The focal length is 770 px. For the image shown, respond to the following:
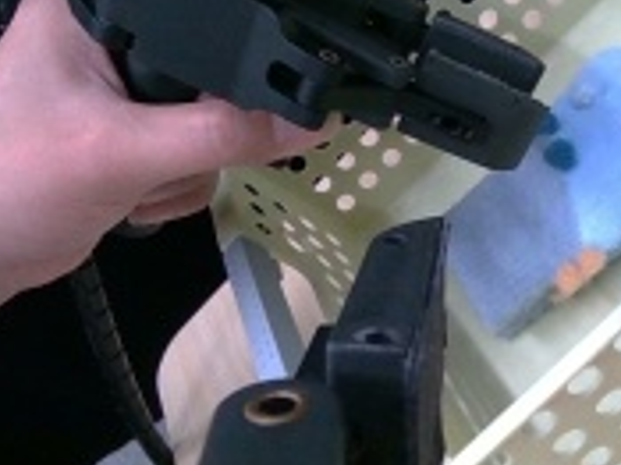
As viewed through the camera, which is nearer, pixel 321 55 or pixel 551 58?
pixel 321 55

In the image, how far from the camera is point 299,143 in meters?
0.242

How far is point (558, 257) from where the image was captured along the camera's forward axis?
25.0cm

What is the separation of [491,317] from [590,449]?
0.077 m

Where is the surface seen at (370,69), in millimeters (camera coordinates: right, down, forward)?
(16, -43, 205)

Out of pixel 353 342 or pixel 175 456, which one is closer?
pixel 353 342

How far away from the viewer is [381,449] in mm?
75

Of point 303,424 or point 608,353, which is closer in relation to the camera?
point 303,424

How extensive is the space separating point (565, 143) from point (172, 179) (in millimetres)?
137

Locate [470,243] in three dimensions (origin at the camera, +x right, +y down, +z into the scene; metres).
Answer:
(0.058, 0.004, 0.275)

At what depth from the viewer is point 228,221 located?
0.979 feet

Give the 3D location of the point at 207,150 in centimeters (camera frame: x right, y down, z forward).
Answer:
(-2.8, -2.4, 23.4)

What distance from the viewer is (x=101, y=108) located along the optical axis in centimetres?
23.5

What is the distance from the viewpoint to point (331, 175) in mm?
354

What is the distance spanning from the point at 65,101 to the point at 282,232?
0.105m

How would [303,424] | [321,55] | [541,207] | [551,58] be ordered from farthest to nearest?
[551,58]
[541,207]
[321,55]
[303,424]

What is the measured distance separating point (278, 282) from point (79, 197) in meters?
0.071

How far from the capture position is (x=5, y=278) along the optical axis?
0.869ft

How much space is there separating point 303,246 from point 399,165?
7.0cm

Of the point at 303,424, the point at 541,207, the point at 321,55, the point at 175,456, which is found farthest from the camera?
the point at 175,456

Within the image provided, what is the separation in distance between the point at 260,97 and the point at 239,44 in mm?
14

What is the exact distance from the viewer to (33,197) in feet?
0.795

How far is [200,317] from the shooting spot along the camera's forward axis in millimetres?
439
